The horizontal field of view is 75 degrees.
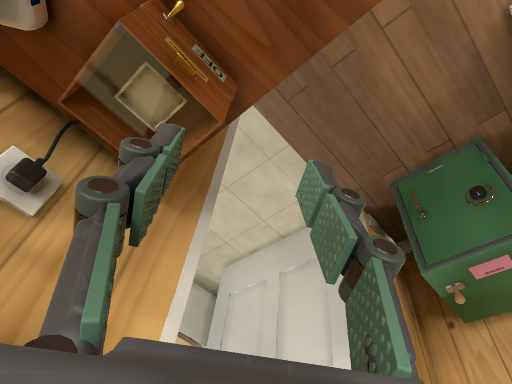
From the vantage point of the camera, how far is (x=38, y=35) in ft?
1.639

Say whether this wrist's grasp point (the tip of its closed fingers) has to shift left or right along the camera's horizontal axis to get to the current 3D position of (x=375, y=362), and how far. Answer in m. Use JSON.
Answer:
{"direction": "right", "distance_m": 0.037}

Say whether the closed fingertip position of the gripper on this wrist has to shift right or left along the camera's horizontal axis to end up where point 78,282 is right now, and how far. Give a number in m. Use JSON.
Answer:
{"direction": "left", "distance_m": 0.032}

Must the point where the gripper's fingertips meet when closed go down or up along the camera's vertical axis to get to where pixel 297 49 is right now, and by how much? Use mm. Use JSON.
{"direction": "up", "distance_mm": 196}

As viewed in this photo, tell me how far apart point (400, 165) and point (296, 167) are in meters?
0.486

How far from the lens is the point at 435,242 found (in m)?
1.276

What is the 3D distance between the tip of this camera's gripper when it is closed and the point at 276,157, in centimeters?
146.1

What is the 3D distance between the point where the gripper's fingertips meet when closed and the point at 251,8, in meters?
0.368

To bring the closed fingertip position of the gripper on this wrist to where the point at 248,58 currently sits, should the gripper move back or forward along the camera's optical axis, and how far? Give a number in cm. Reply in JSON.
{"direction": "forward", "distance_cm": 32.2}

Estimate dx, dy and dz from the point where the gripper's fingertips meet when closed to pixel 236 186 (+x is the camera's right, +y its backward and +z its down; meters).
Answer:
(-0.096, -1.586, -0.022)

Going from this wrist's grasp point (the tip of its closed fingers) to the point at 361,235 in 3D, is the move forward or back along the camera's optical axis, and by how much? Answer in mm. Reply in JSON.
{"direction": "back", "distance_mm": 40}

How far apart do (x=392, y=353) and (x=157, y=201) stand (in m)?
0.100

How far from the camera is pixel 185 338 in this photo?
6.452 feet

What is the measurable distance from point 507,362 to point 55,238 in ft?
5.051

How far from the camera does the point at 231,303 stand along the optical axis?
1915mm

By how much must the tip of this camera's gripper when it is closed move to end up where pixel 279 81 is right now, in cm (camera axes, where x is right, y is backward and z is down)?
(4.2, -33.9, -16.1)

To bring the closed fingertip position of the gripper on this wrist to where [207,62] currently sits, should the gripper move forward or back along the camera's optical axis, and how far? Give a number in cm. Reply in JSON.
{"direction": "forward", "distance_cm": 29.5}

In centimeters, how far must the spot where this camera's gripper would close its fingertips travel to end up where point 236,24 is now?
37.1

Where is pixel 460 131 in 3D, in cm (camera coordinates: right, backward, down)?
(88.0, -144.6, -26.0)

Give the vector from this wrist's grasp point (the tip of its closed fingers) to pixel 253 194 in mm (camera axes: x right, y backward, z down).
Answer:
(-7, -1610, 20)
